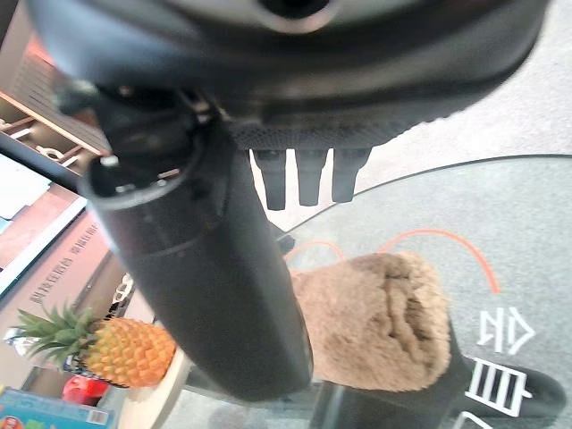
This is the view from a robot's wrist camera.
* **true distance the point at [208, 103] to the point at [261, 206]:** 1 in
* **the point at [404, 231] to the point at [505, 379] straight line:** 5 in
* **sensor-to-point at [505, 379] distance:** 5 in
